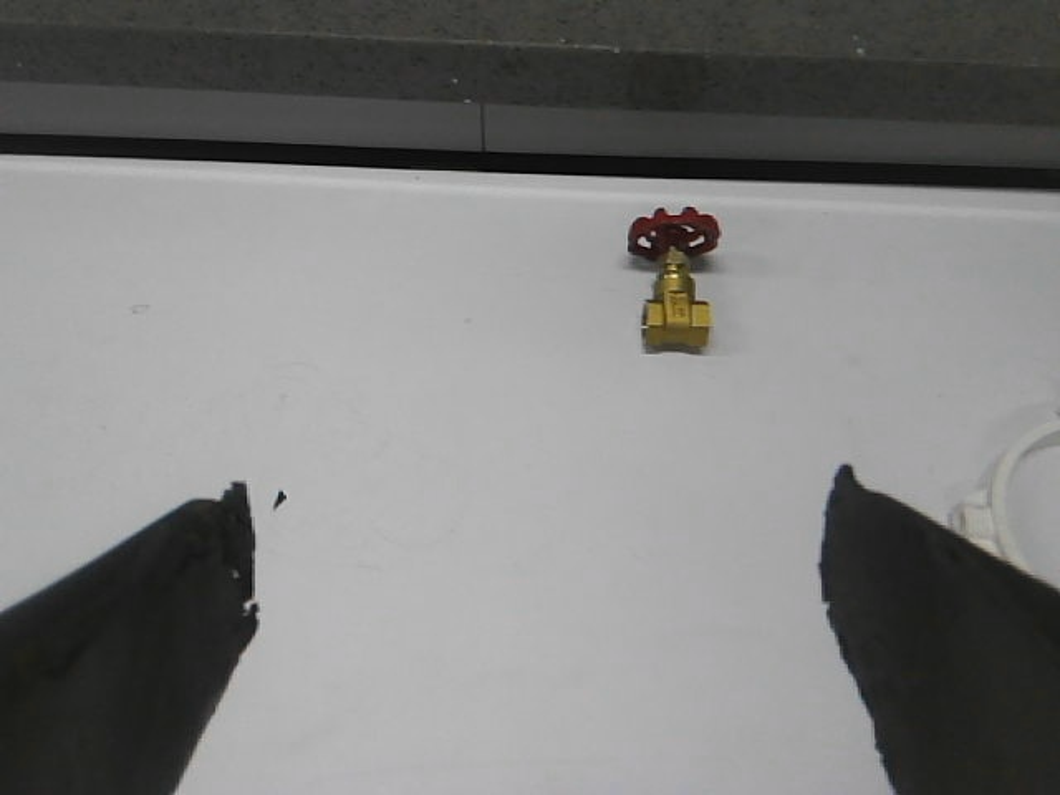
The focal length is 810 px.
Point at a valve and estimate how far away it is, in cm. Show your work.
Location: (674, 322)
Edges: (674, 216), (674, 346)
Apparent span = 346 - 216 = 130 px
Physical span ~ 7.0 cm
Distance = focal length * physical span / apparent span = 810 * 7.0 / 130 = 43.6 cm
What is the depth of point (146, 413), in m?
0.418
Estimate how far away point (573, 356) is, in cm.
44.2
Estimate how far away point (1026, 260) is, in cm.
48.1
